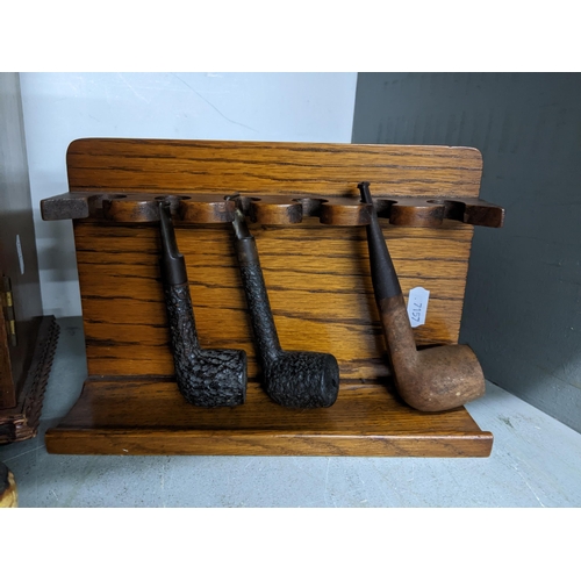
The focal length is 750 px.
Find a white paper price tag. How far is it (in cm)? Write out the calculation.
Position in the image: (417, 306)
Edge pixels: (415, 325), (420, 287)
Size in the image = sqrt((420 - 415)**2 + (325 - 287)**2) = 38 px
True size ~ 2.4 cm
Distance from the camera = focal length * true size / size in the image = 750 * 2.4 / 38 = 47.4 cm
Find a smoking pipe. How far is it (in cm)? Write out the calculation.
Position in the image: (410, 363)
Edge pixels: (357, 186), (452, 407)
Size in the image = sqrt((452 - 357)**2 + (407 - 186)**2) = 241 px
True size ~ 14.2 cm
Distance from the camera = focal length * true size / size in the image = 750 * 14.2 / 241 = 44.2 cm
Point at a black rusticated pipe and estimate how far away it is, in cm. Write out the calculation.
Position in the image: (272, 359)
Edge pixels: (235, 210), (311, 406)
Size in the image = sqrt((311 - 235)**2 + (406 - 210)**2) = 210 px
True size ~ 12.2 cm
Distance from the camera = focal length * true size / size in the image = 750 * 12.2 / 210 = 43.6 cm
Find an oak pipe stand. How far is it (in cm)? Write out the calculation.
Position in the image: (296, 282)
Edge pixels: (84, 303), (464, 272)
Size in the image = sqrt((464 - 84)**2 + (303 - 272)**2) = 381 px
True size ~ 22.8 cm
Distance from the camera = focal length * true size / size in the image = 750 * 22.8 / 381 = 44.9 cm
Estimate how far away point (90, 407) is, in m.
0.440
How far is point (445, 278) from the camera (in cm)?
46.1
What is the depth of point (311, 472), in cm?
41.0
